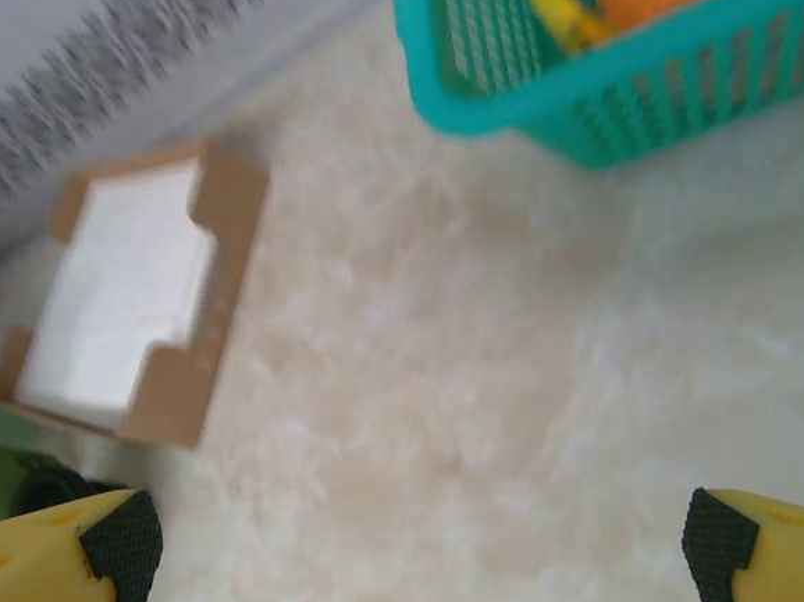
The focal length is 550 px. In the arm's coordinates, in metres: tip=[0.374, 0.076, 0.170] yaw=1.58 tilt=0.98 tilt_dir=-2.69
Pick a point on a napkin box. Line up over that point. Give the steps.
Napkin box: pixel (128, 298)
Where the gripper would land: (638, 527)
Gap right in the image ≈ -0.324 m
Gap up in the image ≈ 0.162 m
Image right, in the arm's axes = (cos(yaw), sin(yaw)) = (cos(1.58), sin(1.58)) = (-0.009, 1.000)
Image up, in the arm's axes = (-sin(yaw), cos(yaw)) = (-1.000, -0.009)
Move = gap right × image right + gap up × image up = -0.324 × (-0.009, 1.000) + 0.162 × (-1.000, -0.009) = (-0.159, -0.325) m
New position = tip + move = (0.374, 0.076) + (-0.159, -0.325) = (0.215, -0.249) m
Length of the move = √((-0.159)² + (-0.325)²) = 0.362 m
Lined up before moving (within 0.02 m)? 0.362 ≥ 0.02, so no
